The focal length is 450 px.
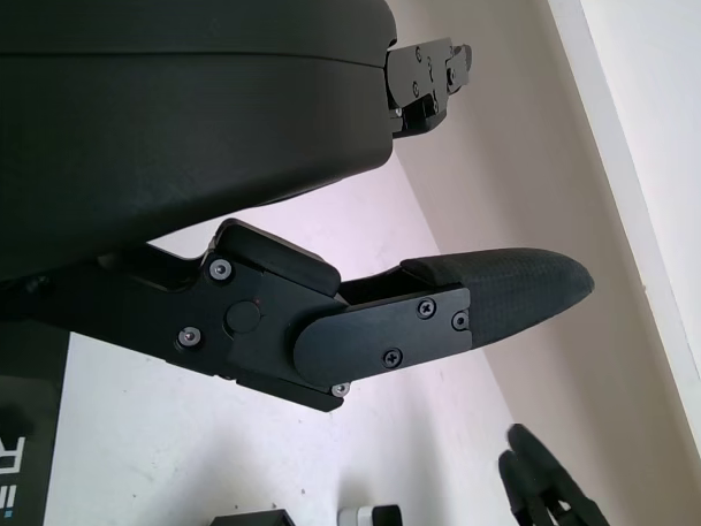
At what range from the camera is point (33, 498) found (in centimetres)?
10.7

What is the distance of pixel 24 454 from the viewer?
10.7 centimetres

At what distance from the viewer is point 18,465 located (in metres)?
0.10

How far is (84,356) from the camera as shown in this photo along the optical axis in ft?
0.51

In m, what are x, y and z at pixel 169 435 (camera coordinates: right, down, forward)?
(-0.070, 0.067, 0.175)

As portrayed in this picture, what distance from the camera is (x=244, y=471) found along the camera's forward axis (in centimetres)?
20.2

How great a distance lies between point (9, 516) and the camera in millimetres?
102

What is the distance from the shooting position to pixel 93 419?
0.501 feet

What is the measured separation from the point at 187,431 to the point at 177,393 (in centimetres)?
1.6

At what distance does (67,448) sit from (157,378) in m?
0.04

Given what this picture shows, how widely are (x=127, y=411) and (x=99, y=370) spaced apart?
1.8cm

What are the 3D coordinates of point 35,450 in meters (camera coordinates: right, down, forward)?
(-0.076, 0.045, 0.109)

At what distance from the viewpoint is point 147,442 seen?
16.7 cm
